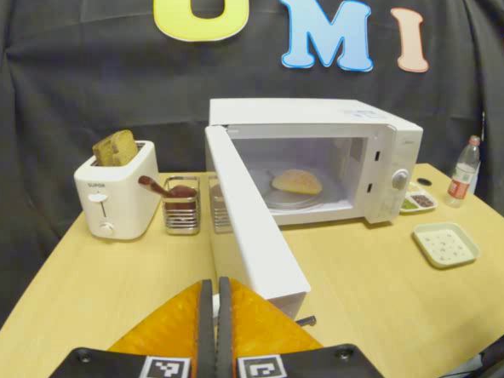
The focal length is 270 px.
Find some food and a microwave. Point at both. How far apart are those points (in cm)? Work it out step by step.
Food: at (295, 181), depth ~ 63.7 cm
Microwave: at (345, 156), depth ~ 59.7 cm
Difference across the image ~ 13.4 cm
Depth difference = 63.7 - 59.7 = 4.0 cm
Straight-line distance = sqrt(difference across the image**2 + depth difference**2) = sqrt(13.4**2 + 4.0**2) = 14.0 cm
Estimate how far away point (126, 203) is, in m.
0.50
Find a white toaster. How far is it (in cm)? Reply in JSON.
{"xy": [117, 200], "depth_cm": 48.9}
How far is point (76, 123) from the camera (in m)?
0.80
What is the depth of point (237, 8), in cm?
72.5
